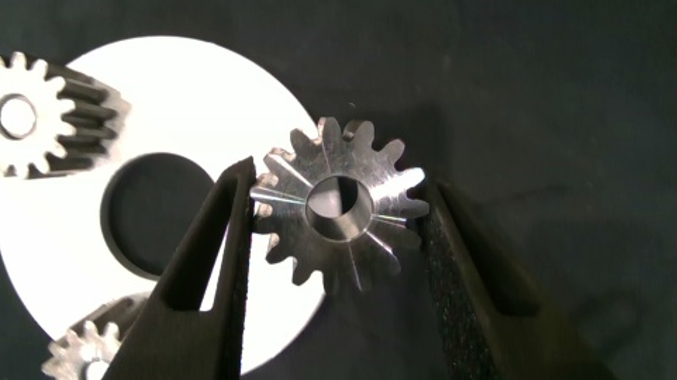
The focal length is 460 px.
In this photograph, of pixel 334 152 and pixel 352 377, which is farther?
pixel 352 377

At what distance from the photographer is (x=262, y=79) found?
0.169 m

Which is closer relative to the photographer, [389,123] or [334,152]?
[334,152]

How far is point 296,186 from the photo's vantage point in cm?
10.6

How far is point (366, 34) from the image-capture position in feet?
0.573

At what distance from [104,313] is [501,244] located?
0.135 metres

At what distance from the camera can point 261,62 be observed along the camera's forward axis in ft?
0.571

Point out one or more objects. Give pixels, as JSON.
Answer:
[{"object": "larger gear", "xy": [338, 200]}]

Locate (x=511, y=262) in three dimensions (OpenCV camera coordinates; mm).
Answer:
(33, 14, 91)

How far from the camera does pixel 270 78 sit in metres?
0.169

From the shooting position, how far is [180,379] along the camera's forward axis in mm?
65

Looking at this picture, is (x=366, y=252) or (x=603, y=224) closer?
(x=366, y=252)

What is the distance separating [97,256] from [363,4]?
14.3 cm

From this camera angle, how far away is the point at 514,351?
0.244 feet

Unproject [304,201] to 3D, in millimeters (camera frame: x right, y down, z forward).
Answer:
(-8, 3, 106)

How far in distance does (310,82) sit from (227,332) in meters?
0.121

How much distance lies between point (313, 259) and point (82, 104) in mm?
101

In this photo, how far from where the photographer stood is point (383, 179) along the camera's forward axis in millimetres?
108
